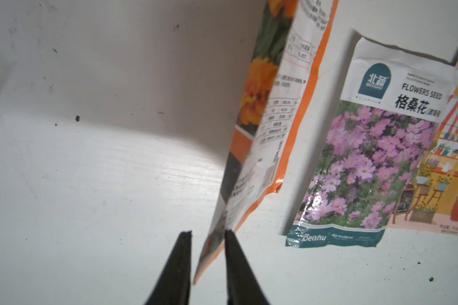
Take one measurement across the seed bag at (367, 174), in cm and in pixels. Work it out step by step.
Real size ≈ 16.8 cm
Opposite edges: (342, 245), (411, 54)
Apparent size = √((411 − 342)² + (245 − 54)²) = 203 px
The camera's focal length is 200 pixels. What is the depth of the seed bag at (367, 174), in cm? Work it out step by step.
Depth = focal length × real size ÷ apparent size = 200 × 16.8 ÷ 203 = 16.6 cm
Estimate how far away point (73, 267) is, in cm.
15.8
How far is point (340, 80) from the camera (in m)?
0.144
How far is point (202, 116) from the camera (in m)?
0.137
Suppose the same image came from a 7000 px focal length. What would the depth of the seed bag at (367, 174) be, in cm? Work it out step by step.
Depth = focal length × real size ÷ apparent size = 7000 × 16.8 ÷ 203 = 579.3 cm
